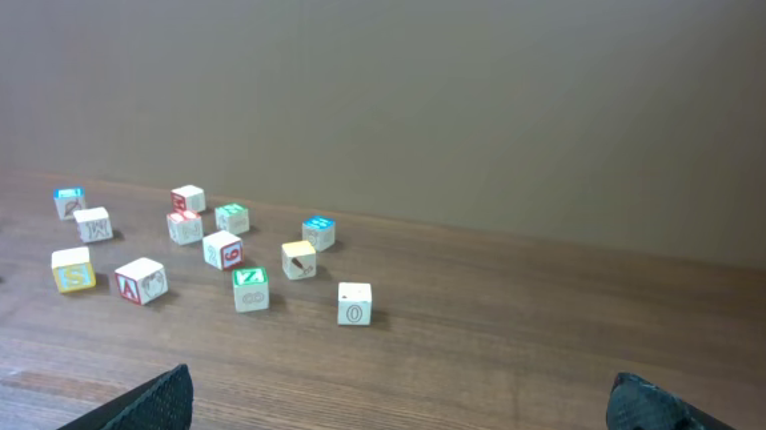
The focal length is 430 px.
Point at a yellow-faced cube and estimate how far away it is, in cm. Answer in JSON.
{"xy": [72, 261], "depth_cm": 40.5}
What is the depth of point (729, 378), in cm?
38.9
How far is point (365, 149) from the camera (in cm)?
60.3
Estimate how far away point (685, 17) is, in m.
0.491
